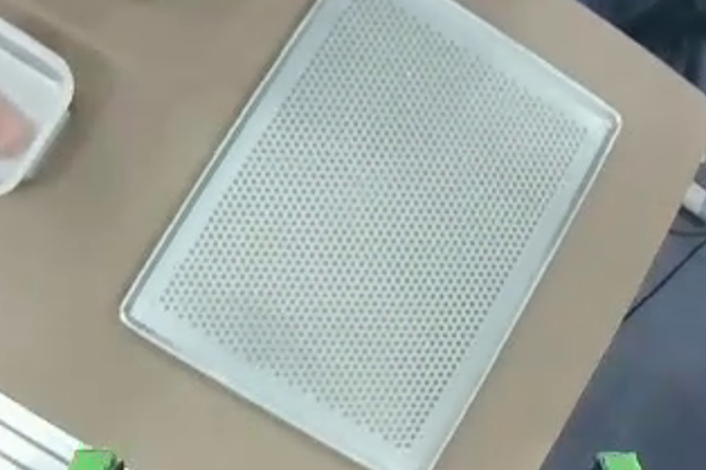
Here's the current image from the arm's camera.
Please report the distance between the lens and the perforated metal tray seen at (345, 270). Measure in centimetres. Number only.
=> 71.4
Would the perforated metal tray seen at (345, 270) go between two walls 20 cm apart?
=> no
